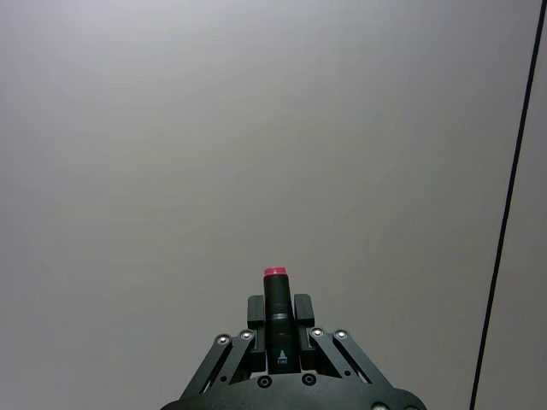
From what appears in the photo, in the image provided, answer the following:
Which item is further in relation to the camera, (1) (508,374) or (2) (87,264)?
(2) (87,264)

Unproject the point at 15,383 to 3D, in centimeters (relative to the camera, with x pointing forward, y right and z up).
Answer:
(50.5, -38.5, -27.0)

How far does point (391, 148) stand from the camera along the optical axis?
1.134 ft

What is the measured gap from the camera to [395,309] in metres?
0.351

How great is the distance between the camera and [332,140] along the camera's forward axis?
36.5 cm

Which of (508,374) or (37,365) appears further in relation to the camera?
(37,365)

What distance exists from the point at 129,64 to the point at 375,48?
0.292 meters

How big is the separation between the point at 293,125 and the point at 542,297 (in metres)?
0.294

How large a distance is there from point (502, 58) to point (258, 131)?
249 mm

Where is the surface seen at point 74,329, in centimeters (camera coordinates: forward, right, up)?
(46.8, -27.5, -17.4)

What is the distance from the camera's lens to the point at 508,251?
315 millimetres

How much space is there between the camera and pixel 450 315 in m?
0.334

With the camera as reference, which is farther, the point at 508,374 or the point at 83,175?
the point at 83,175

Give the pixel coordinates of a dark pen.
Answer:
(273,295)

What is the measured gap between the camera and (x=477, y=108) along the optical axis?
318 mm

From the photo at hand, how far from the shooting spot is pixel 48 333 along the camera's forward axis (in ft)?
1.576

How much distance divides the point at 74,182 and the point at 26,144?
0.308ft

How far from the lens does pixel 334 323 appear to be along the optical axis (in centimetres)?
37.3
